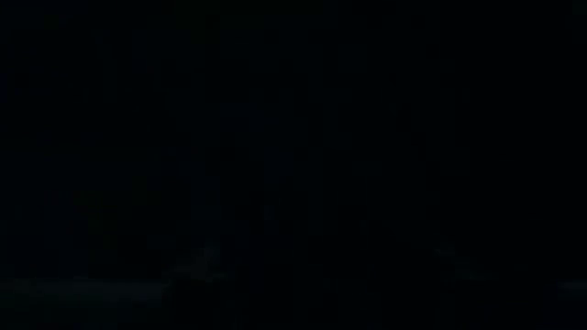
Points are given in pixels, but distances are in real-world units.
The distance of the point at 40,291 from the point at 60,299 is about 0.002 meters.
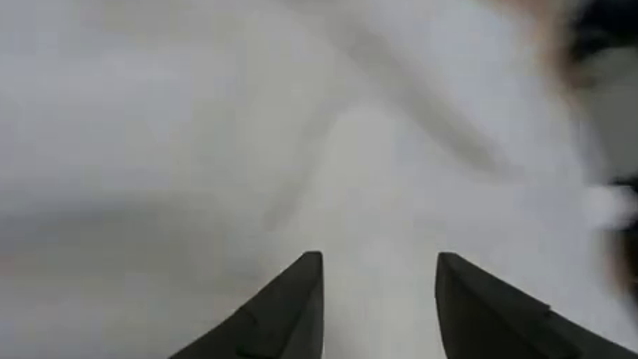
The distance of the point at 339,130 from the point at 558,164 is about 0.252 meters.
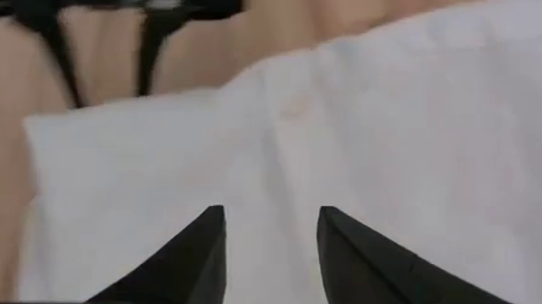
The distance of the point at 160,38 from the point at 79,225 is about 0.149 meters.
